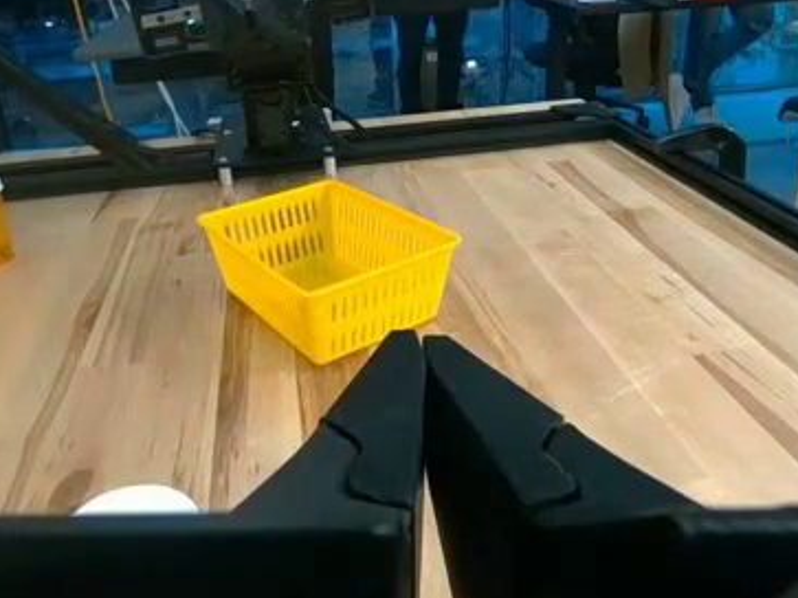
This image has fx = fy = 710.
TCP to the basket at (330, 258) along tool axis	40 cm.
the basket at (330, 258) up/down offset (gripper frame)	Down 15 cm.
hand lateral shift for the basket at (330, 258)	Left 4 cm.
